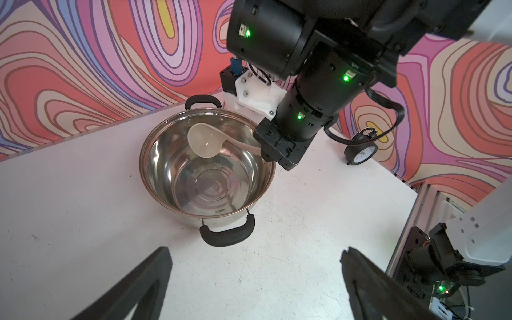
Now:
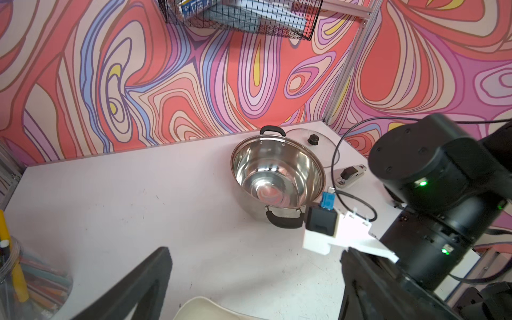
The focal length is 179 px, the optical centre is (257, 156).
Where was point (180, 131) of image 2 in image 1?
[65, 121]
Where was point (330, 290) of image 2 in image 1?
[294, 281]
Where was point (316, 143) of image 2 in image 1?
hidden
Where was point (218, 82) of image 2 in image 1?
[102, 37]
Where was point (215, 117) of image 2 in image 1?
[118, 92]
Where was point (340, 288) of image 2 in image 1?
[304, 275]
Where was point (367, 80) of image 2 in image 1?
hidden
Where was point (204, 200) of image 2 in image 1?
[119, 220]
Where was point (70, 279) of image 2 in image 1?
out of view
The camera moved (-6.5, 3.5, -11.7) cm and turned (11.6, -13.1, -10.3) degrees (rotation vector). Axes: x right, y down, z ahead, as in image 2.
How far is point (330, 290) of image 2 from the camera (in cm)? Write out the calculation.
Same point in image 1: (294, 281)
Lens distortion: small, but non-square pixels can throw off triangulation
Depth ≈ 39.5 cm
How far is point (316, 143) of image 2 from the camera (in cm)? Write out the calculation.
Same point in image 1: hidden, so can't triangulate
Depth ≈ 77.1 cm
